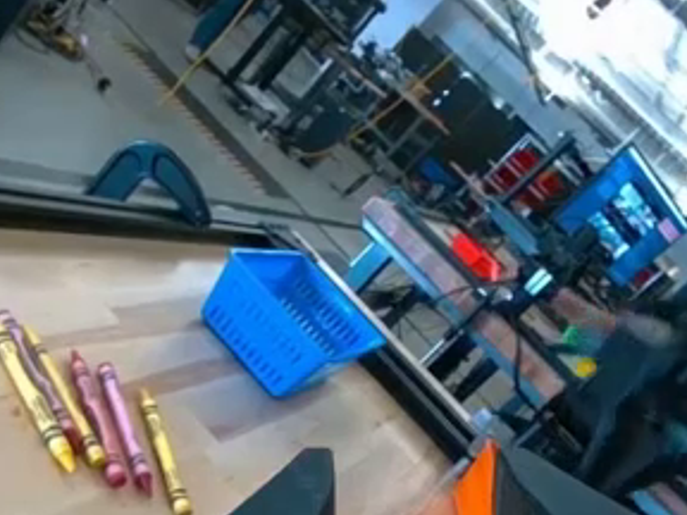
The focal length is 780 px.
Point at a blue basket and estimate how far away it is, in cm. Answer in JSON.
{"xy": [282, 315], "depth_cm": 54.7}
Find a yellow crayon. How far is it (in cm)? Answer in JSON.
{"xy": [1, 337], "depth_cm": 37.8}
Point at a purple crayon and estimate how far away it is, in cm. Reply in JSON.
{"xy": [106, 370], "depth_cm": 42.2}
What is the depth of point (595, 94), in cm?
426.0
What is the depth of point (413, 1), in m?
4.332
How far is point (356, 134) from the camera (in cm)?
465.8
